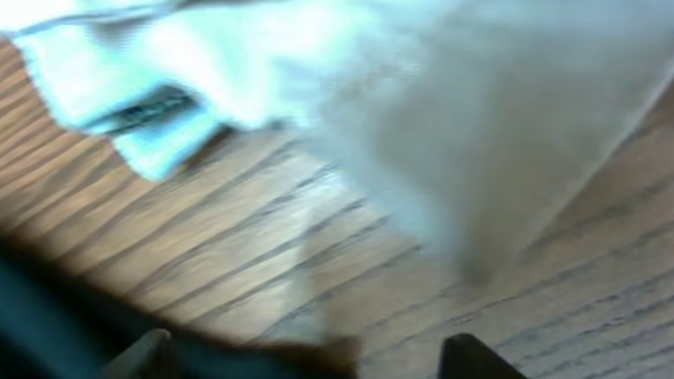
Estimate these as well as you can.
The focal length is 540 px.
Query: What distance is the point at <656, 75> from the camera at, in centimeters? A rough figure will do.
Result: 6 centimeters.
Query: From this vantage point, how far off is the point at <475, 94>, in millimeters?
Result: That's 64 millimeters.
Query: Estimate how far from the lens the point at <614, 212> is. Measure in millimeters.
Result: Depth: 131 millimeters.
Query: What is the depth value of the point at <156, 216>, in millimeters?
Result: Estimated at 160 millimeters.
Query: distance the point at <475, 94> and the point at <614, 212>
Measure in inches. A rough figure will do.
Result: Around 3 inches.
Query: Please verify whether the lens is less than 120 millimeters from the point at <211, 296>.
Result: no
